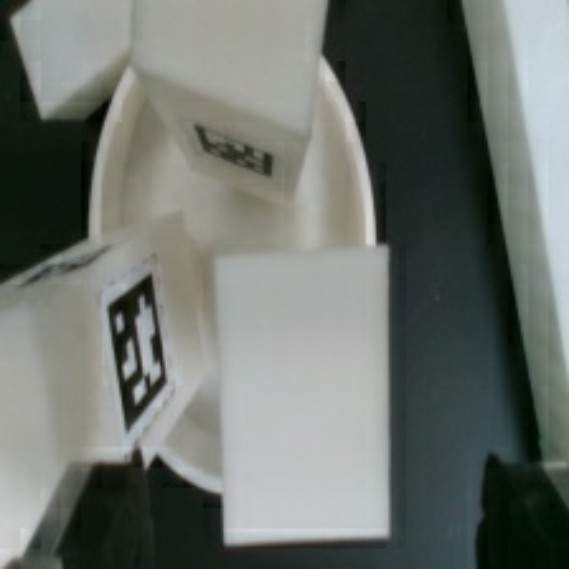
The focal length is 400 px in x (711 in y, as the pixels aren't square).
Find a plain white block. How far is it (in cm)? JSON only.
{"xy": [306, 336], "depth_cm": 8.0}
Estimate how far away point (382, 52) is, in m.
0.165
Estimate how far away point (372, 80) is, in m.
0.166
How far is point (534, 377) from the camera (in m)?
0.176
